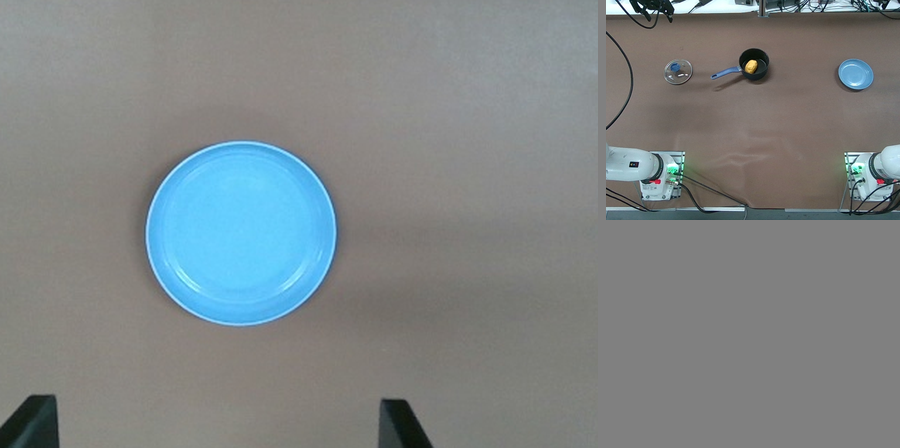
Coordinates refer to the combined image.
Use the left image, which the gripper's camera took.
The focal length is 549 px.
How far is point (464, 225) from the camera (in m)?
0.609
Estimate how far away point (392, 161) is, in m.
0.589
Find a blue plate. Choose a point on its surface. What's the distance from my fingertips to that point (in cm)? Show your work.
Where the fingertips would meet: at (223, 408), depth: about 16.4 cm
Blue plate: at (243, 232), depth: about 58.6 cm
Forward = object depth - fingertip depth = 58.6 - 16.4 = 42.2 cm
Right of the fingertips: about -0.6 cm
Down from the fingertips: about -3.6 cm
Straight-line distance = sqrt(forward^2 + right^2 + down^2) = sqrt(42.2^2 + (-0.6)^2 + (-3.6)^2) = 42.4 cm
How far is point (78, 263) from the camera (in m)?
0.584
